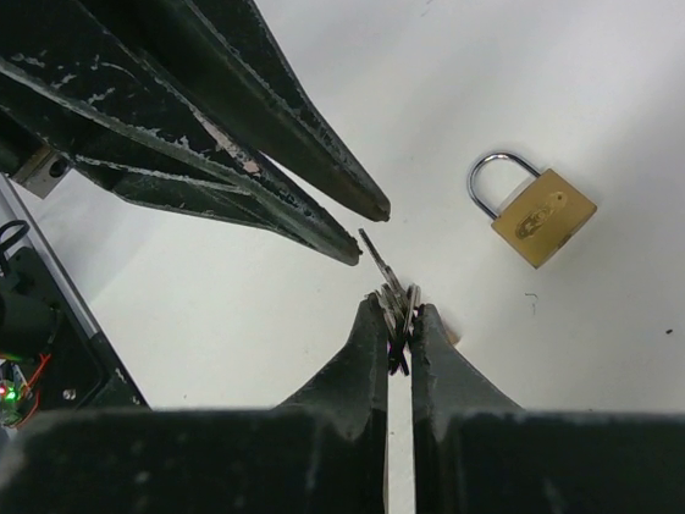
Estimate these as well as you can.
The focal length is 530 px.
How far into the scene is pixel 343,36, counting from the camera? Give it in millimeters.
around 537 millimeters
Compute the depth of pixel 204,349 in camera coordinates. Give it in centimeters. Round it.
around 50 centimeters
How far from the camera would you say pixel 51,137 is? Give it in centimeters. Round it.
around 14 centimeters
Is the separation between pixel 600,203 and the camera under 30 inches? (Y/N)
Y
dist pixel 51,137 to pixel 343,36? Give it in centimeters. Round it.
around 45 centimeters
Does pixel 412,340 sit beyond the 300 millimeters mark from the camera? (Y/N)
N
